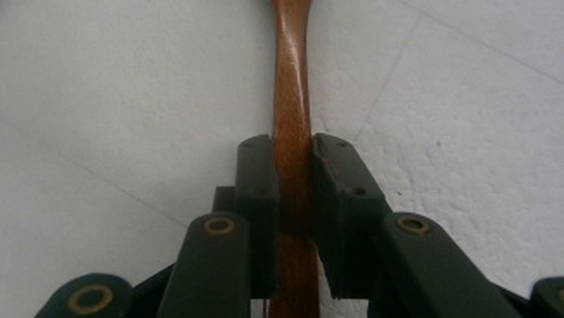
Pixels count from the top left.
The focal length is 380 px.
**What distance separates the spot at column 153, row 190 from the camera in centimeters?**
~11.2 cm

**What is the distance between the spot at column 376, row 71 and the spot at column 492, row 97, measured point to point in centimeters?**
~3.6 cm

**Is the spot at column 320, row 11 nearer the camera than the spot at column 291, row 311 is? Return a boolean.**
false

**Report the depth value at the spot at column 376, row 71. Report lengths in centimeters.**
~11.6 cm

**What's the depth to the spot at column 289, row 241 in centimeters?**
~8.9 cm

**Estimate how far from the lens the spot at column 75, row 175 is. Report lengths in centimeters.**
~11.1 cm

